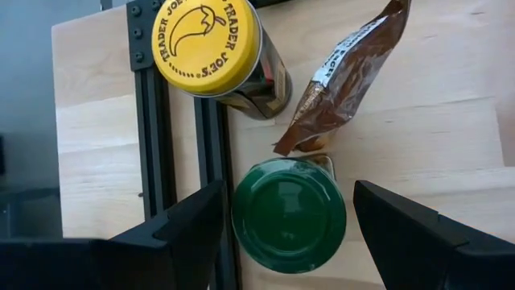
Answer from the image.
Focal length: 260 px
A curtain drawn sideways across the camera's view hides the yellow-capped jar near <208, 44> sooner than the brown packet near <347, 76>. Was it drawn from the right or left? left
If the items were listed from top to bottom as they appear in the image, would the brown packet near <347, 76> come after the green-capped jar near <290, 213>? no
Suppose the brown packet near <347, 76> is to be moved into the yellow-capped jar near <208, 44>'s column of the photo. Is the needed shift toward the right? no
If a gradient fades the image to black at its top edge, which of the green-capped jar near <290, 213> or the brown packet near <347, 76> would be dimmed more? the brown packet
